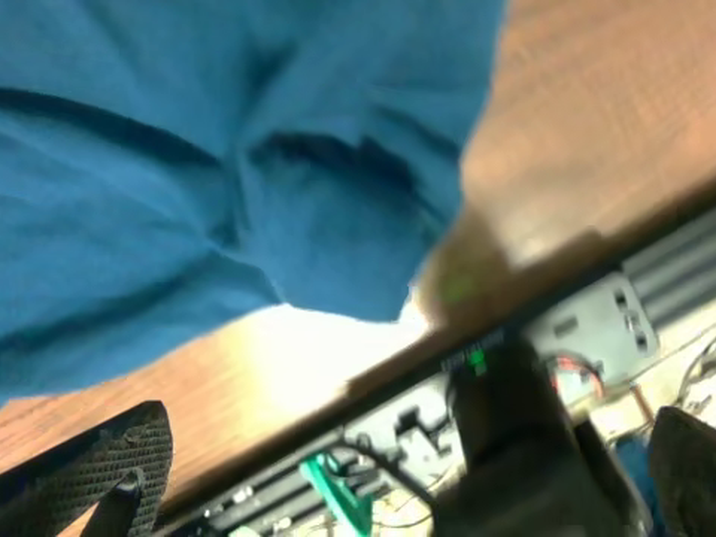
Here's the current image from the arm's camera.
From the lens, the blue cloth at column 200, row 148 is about 25.5 cm away.
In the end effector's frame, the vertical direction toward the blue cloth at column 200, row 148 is up.
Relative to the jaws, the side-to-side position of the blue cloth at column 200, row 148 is 11.2 cm left.
